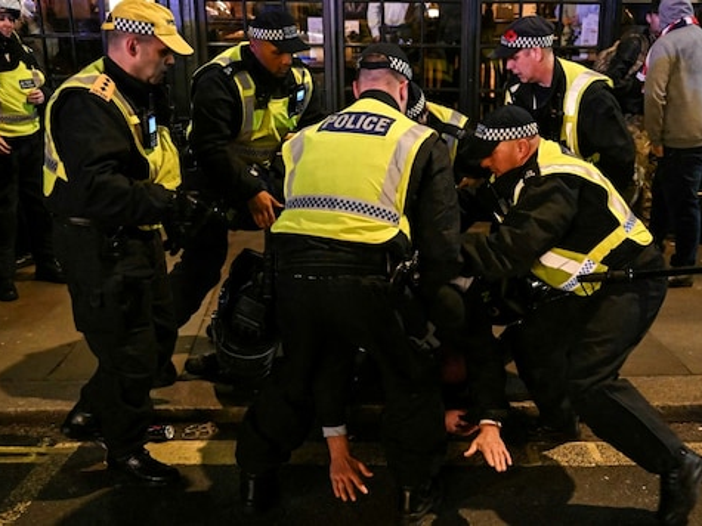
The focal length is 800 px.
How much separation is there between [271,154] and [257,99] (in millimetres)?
356

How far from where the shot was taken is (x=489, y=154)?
330cm

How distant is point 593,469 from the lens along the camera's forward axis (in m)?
3.80

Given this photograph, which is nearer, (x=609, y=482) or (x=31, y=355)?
(x=609, y=482)

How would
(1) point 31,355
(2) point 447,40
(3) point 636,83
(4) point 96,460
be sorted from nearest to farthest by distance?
(4) point 96,460, (1) point 31,355, (3) point 636,83, (2) point 447,40

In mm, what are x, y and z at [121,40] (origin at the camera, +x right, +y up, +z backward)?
(-944, 916, -3313)

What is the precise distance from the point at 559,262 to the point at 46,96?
171 inches

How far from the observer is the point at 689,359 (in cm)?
475

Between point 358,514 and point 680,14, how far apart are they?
428 cm

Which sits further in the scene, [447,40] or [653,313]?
[447,40]

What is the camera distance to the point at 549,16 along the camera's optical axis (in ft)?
25.0

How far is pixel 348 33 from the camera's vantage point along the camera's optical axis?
7.69 meters

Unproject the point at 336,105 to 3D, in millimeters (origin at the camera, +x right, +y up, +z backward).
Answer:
(-144, 1531, -7813)

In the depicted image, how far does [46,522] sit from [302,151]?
193 centimetres

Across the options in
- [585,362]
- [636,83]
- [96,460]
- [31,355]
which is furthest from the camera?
[636,83]

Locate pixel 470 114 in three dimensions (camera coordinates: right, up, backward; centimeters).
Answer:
(117, 146, -786)

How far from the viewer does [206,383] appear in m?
4.53

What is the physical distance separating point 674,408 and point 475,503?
1377mm

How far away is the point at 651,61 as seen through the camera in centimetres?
576

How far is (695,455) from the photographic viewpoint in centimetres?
322

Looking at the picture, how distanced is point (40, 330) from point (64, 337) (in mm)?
250

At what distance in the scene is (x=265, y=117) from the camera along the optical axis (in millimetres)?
4393

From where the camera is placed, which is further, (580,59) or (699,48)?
(580,59)
